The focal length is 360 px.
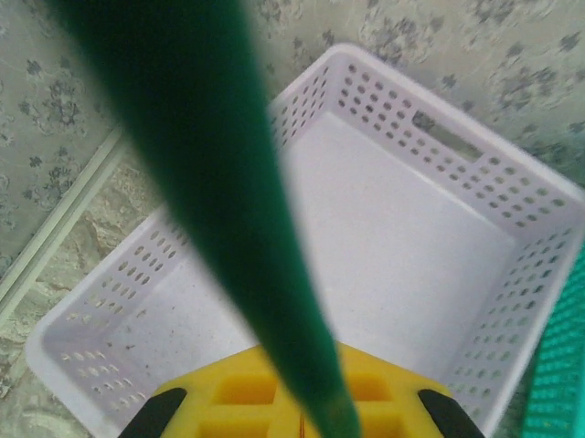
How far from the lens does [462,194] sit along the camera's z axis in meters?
0.350

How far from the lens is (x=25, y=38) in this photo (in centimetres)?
28.2

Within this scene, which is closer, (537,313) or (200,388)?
(200,388)

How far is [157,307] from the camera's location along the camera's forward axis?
0.300 meters

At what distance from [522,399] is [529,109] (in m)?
0.247

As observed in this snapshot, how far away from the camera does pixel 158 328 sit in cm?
29.5

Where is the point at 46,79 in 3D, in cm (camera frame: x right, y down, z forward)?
(-22.1, -12.4, 31.3)

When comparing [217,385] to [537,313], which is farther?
[537,313]

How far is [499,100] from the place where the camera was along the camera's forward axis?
31.4cm

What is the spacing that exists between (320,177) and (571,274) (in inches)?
9.06

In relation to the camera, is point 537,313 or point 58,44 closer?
point 537,313

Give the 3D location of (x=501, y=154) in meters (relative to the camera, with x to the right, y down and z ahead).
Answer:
(0.168, -0.053, 0.292)

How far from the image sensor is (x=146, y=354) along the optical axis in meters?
0.287

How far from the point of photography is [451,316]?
0.314 meters

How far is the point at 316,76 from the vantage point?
31.5 cm

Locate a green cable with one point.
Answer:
[238, 201]

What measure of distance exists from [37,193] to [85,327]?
0.591 feet

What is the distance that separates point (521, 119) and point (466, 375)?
0.748 feet
